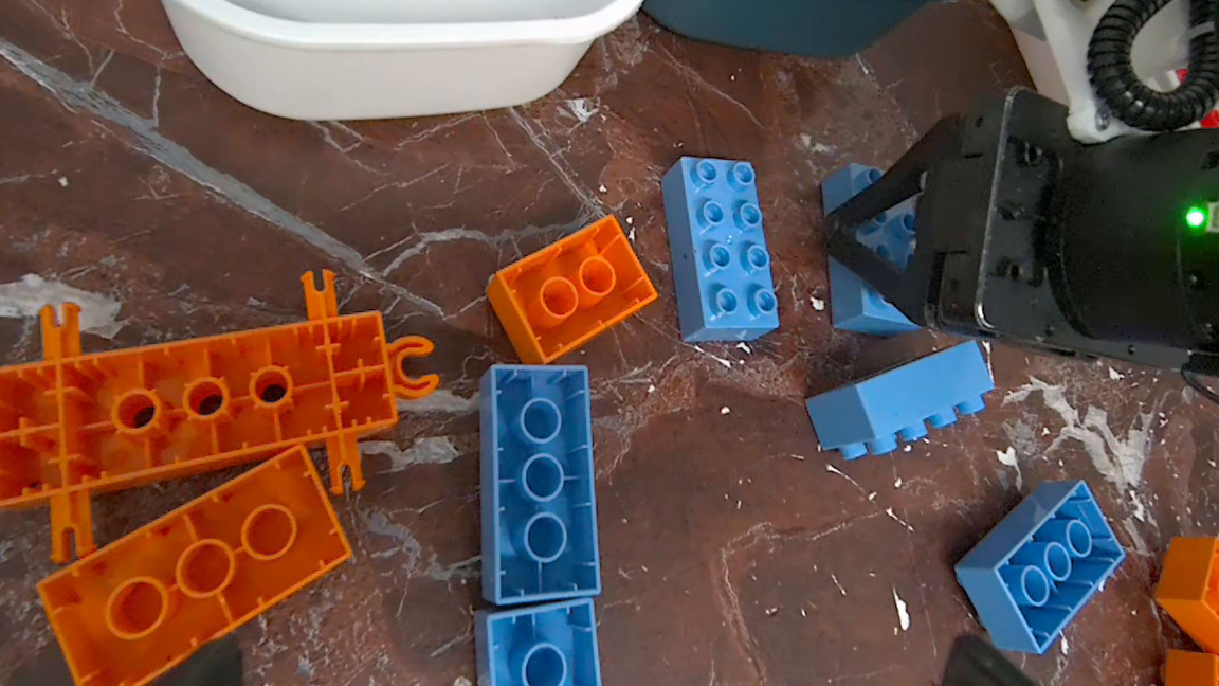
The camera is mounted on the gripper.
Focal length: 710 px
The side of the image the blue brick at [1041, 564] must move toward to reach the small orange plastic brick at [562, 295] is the left.
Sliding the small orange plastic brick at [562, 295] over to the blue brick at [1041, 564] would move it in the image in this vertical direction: down.
